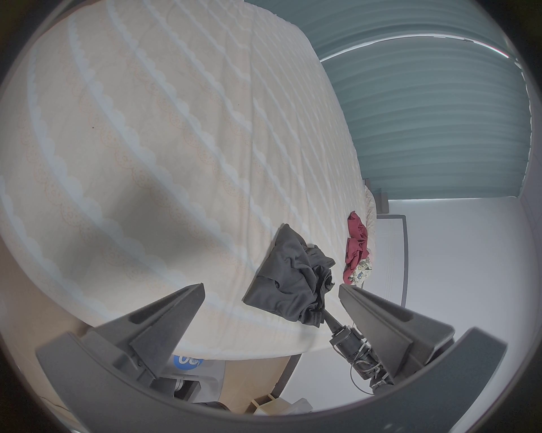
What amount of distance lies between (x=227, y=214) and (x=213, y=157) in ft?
0.265

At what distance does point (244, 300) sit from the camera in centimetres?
21.0

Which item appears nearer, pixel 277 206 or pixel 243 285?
pixel 243 285

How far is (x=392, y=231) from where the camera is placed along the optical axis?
4.450ft

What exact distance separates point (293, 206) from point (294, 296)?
0.634 feet

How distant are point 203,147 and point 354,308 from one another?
0.223 m

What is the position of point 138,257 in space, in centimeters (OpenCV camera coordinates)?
(-13.2, 4.1, 11.3)

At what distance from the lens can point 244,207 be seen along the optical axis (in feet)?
0.721

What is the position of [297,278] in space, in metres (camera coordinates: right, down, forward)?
(0.057, 0.129, 0.290)

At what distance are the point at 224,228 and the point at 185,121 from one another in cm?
15.1

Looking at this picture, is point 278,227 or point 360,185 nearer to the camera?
point 278,227

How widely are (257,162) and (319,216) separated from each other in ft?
0.896

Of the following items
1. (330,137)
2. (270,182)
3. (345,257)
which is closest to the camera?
(270,182)

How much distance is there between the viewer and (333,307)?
22.74 inches

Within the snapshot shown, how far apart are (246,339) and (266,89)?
506mm

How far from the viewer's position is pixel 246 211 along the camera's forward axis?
0.732 feet

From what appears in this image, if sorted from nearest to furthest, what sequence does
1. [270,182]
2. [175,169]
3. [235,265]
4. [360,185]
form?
[175,169], [235,265], [270,182], [360,185]

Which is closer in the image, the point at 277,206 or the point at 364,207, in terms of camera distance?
the point at 277,206

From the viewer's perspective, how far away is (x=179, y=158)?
0.149 metres

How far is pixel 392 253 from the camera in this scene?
1216 millimetres

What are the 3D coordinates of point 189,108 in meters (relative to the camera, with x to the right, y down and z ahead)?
(-0.107, -0.144, 0.151)

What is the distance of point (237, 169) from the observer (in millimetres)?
212

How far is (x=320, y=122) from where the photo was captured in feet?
1.625
